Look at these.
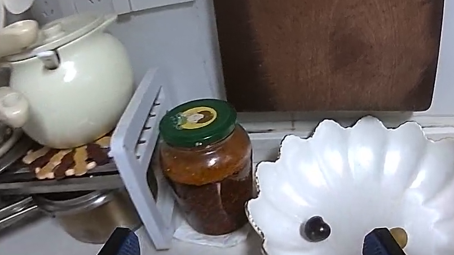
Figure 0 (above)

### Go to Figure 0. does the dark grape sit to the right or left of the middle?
right

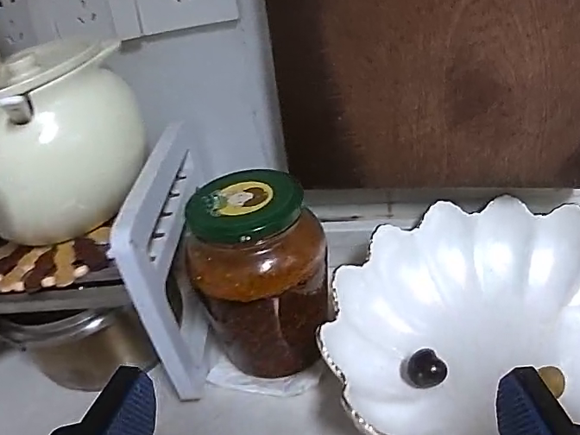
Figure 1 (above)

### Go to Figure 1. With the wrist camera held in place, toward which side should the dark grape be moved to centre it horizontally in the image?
left

